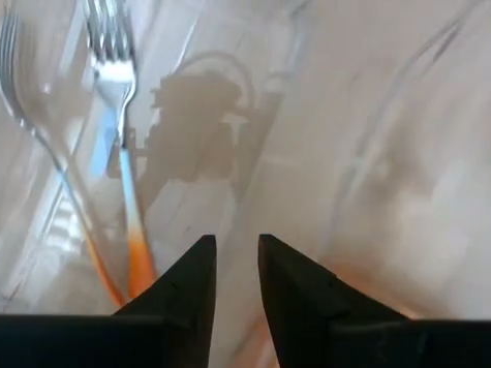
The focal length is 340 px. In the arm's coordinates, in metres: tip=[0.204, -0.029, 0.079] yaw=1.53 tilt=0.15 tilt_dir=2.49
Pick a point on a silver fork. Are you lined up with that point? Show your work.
Silver fork: pixel (109, 20)
Where the gripper would land: (209, 187)
Offset right in the image ≈ -0.052 m
Offset up in the image ≈ 0.090 m
Image right, in the arm's axes = (cos(yaw), sin(yaw)) = (cos(1.53), sin(1.53)) = (0.041, 0.999)
Image up, in the arm's axes = (-sin(yaw), cos(yaw)) = (-0.999, 0.041)
Move = offset right × image right + offset up × image up = -0.052 × (0.041, 0.999) + 0.090 × (-0.999, 0.041) = (-0.092, -0.048) m
Target = tip + move = (0.204, -0.029) + (-0.092, -0.048) = (0.112, -0.077) m
Length of the move = √((-0.092)² + (-0.048)²) = 0.104 m
Lined up (within 0.02 m)? 0.104 ≥ 0.02, so no
